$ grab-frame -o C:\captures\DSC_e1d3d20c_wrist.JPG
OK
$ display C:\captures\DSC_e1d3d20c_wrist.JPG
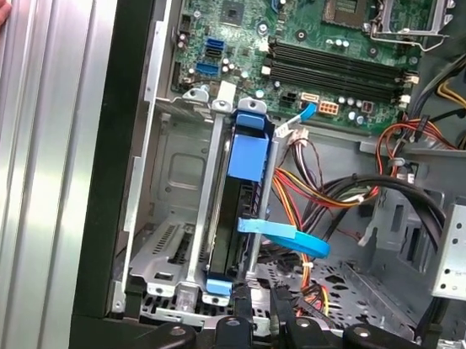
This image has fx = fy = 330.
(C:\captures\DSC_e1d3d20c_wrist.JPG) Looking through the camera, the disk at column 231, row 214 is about eight inches away.
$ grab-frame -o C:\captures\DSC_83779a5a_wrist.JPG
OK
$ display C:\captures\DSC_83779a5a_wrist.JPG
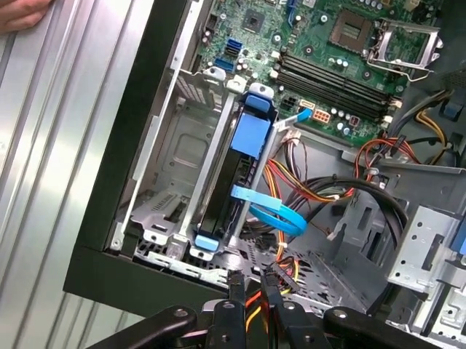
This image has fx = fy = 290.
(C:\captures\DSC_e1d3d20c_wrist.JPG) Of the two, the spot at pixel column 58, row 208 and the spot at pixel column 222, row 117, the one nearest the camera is the spot at pixel column 222, row 117.
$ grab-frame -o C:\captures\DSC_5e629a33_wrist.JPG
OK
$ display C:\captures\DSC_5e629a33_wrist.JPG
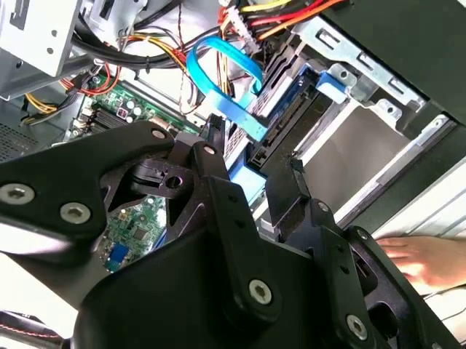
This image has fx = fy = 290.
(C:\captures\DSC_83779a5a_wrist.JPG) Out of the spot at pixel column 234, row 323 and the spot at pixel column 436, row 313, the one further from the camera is the spot at pixel column 436, row 313.
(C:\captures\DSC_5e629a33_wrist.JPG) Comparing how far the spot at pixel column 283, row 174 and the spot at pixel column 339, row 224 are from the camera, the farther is the spot at pixel column 339, row 224.
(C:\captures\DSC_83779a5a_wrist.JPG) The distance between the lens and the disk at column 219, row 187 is eight inches.
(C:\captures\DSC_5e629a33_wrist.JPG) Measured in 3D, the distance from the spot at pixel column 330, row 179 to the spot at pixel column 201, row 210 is eight inches.
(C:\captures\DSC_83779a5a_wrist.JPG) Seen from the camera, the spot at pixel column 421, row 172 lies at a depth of eleven inches.
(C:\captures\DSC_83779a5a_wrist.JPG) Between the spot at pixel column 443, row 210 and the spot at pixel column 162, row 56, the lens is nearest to the spot at pixel column 162, row 56.
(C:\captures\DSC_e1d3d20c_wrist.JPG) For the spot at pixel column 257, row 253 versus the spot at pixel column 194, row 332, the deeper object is the spot at pixel column 257, row 253.
